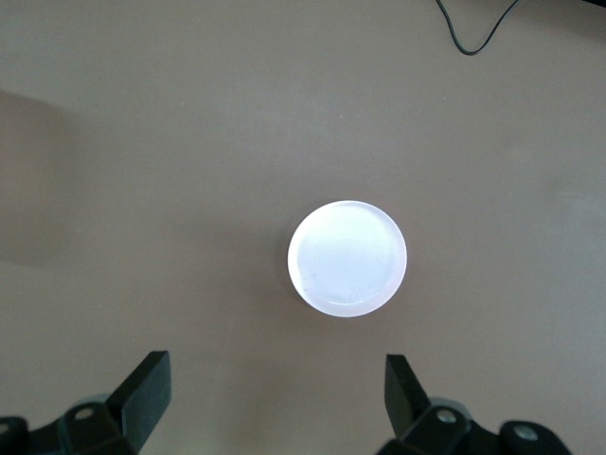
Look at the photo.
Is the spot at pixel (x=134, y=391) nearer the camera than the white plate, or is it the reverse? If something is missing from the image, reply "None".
the spot at pixel (x=134, y=391)
